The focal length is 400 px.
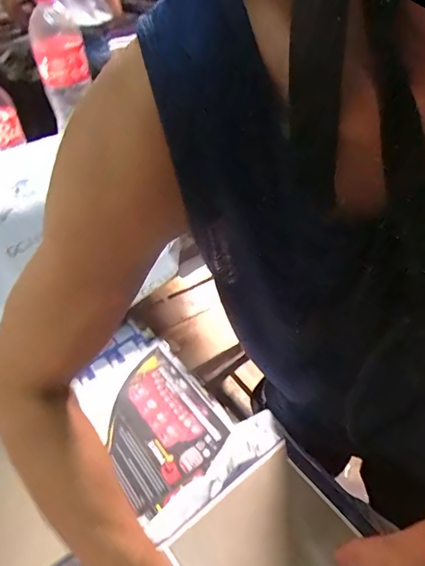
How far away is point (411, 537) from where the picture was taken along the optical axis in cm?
38.1

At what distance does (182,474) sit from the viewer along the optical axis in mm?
576

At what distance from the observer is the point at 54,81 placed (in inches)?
26.19

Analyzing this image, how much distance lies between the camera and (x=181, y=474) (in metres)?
0.575

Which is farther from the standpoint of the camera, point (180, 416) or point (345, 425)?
point (345, 425)

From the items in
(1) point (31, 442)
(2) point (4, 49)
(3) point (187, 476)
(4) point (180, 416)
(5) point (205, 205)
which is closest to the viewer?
(5) point (205, 205)

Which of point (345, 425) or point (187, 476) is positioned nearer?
point (187, 476)

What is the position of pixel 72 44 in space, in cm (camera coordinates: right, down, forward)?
(-23.6, -40.1, 66.3)

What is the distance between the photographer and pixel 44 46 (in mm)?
620

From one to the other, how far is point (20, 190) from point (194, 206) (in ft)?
1.988

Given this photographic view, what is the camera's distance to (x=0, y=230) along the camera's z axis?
2.087 ft

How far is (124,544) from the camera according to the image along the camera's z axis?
1.027ft

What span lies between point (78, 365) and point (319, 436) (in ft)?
1.831

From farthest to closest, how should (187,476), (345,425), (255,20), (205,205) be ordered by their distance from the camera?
(345,425) > (187,476) > (205,205) > (255,20)

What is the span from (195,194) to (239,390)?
4.868ft

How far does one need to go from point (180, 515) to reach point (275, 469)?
0.454ft

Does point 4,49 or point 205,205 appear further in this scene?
point 4,49

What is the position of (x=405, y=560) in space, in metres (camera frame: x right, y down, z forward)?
(0.177, 0.256, 0.375)

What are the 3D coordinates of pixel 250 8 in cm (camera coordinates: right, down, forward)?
(1.7, -12.7, 18.4)

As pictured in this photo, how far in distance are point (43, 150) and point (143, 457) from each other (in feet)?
2.509

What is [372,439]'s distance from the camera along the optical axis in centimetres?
74.2

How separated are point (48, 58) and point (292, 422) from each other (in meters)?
0.736

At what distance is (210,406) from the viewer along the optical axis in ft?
2.137
